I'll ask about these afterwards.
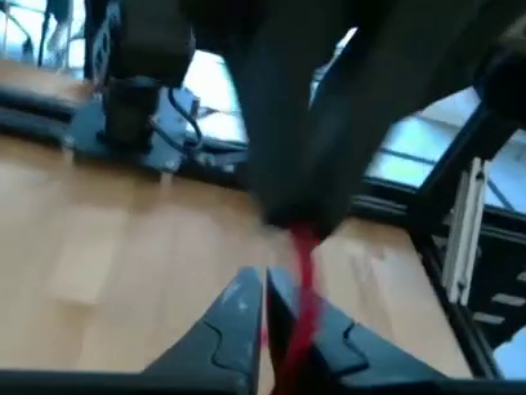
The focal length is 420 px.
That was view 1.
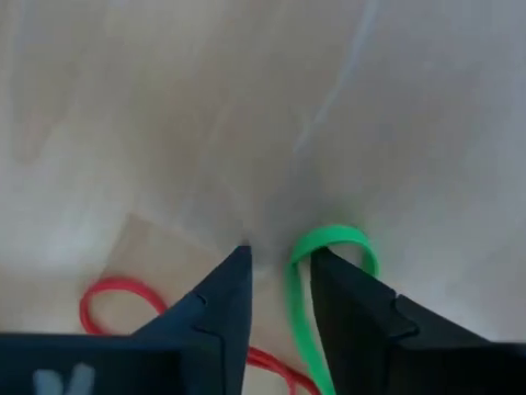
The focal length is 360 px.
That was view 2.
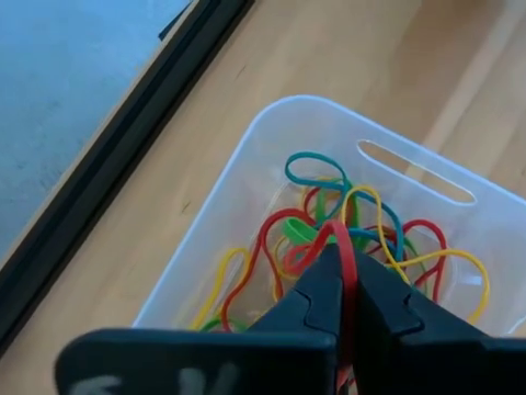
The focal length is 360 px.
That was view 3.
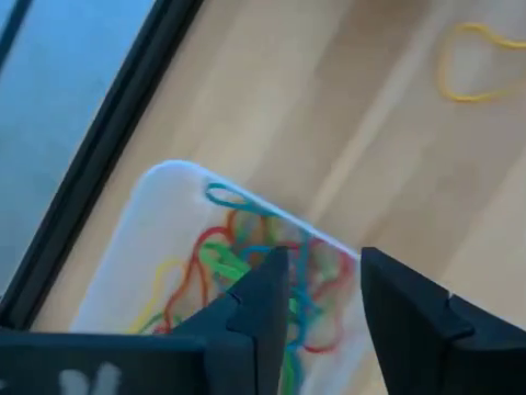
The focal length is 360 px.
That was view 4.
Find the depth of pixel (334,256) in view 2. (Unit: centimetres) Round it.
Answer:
10cm.
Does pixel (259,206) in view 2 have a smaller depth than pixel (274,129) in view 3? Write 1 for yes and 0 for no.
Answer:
1
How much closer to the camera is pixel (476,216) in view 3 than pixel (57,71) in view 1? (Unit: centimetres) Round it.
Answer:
35cm.
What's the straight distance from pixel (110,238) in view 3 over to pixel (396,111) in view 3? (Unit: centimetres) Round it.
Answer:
20cm.
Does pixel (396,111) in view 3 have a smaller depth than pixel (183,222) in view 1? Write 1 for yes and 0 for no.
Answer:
1
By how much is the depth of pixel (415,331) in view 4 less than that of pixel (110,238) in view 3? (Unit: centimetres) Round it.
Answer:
16cm.
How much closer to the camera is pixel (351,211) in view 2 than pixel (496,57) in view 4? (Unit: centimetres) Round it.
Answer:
11cm.
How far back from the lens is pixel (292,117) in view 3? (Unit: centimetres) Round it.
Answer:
21cm.
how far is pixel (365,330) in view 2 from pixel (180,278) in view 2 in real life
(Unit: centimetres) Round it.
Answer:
7cm.
